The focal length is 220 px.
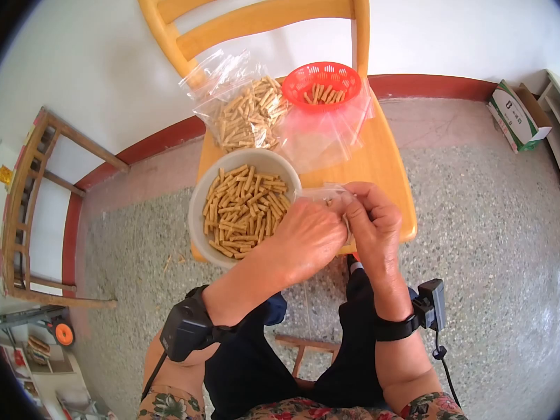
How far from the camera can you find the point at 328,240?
209 mm

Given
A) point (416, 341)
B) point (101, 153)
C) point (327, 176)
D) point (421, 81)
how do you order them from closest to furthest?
1. point (416, 341)
2. point (327, 176)
3. point (421, 81)
4. point (101, 153)

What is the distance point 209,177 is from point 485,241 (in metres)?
0.966

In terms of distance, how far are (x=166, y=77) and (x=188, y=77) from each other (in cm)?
57.5

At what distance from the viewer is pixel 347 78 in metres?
0.394

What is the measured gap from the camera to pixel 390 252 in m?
0.195

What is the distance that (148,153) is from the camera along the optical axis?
1077mm

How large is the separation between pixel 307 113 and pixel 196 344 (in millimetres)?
437

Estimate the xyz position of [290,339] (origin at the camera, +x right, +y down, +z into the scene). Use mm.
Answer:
(26, 443, 644)

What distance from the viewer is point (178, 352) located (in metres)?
0.151

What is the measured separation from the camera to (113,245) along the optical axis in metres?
0.983

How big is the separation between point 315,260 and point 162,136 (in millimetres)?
1107

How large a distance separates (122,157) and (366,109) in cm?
131.8

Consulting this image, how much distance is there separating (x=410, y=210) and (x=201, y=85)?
1.645 feet

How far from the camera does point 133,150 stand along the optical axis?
1.009 meters

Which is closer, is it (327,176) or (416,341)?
(416,341)

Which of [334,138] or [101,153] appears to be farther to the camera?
[101,153]

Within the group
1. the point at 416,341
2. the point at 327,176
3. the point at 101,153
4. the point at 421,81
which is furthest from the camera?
the point at 101,153

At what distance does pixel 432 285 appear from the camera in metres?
0.208

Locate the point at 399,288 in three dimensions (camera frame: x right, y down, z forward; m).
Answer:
(0.133, 0.090, 0.204)

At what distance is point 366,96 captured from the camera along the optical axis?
0.385 metres

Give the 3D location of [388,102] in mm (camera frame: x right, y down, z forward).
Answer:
(496, -503, 824)
